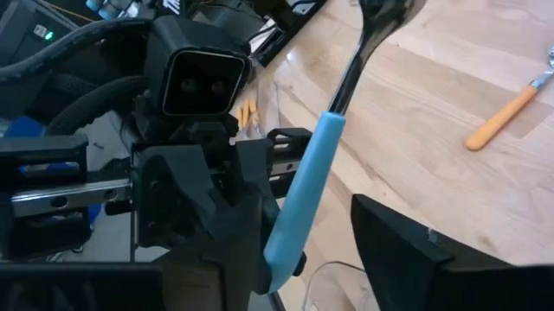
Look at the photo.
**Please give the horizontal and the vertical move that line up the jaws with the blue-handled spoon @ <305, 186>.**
Left: 0.000 meters, up: 0.006 meters.

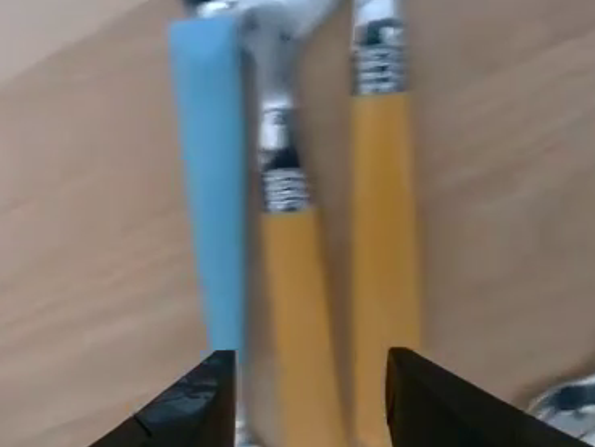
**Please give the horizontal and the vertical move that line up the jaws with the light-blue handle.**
Left: 0.021 meters, up: 0.036 meters.

